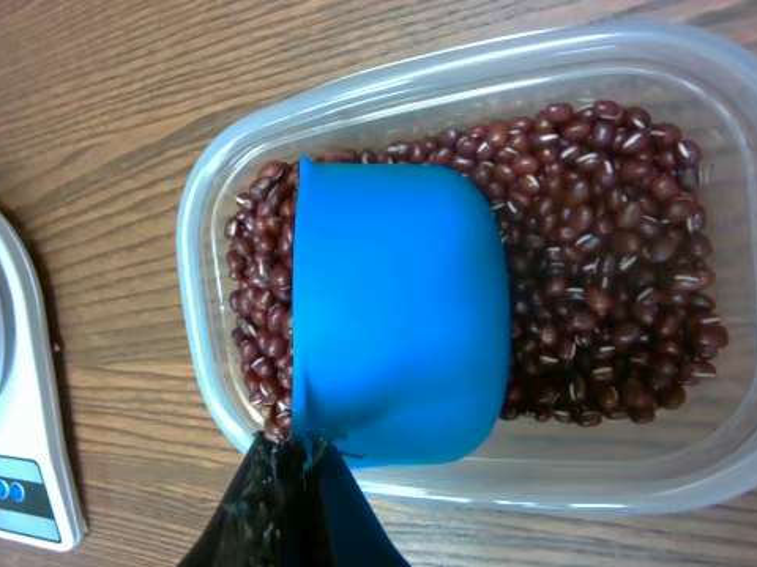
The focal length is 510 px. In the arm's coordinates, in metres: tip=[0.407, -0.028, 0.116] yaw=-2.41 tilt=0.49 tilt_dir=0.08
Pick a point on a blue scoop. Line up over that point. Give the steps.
Blue scoop: at (401, 323)
Spot straight below the gripper: (335, 435)
Error right in the picture ≈ 0.011 m
Error up in the picture ≈ 0.024 m
Picture right, in the arm's axes = (cos(yaw), sin(yaw)) = (cos(-2.41), sin(-2.41)) = (-0.744, -0.668)
Picture up, in the arm's axes = (-sin(yaw), cos(yaw)) = (0.668, -0.744)
Move = error right * picture right + error up * picture up = 0.011 * (-0.744, -0.668) + 0.024 * (0.668, -0.744) = (0.008, -0.025) m
Goal = tip + move = (0.407, -0.028) + (0.008, -0.025) = (0.415, -0.053) m
Length of the move = sqrt(0.008^2 + (-0.025)^2) = 0.026 m
Lined up before moving (within 0.02 m)? 0.026 >= 0.02, so no
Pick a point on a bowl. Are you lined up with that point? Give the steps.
Bowl: at (678, 463)
Spot straight below the gripper: (335, 435)
Error right in the picture ≈ 0.071 m
Error up in the picture ≈ -0.010 m
Picture right, in the arm's axes = (cos(yaw), sin(yaw)) = (cos(-2.41), sin(-2.41)) = (-0.744, -0.668)
Picture up, in the arm's axes = (-sin(yaw), cos(yaw)) = (0.668, -0.744)
Move = error right * picture right + error up * picture up = 0.071 * (-0.744, -0.668) + (-0.010) * (0.668, -0.744) = (-0.060, -0.040) m
Goal = tip + move = (0.407, -0.028) + (-0.060, -0.040) = (0.347, -0.068) m
Length of the move = sqrt((-0.060)^2 + (-0.040)^2) = 0.072 m
Lined up (within 0.02 m)? 0.072 >= 0.02, so no
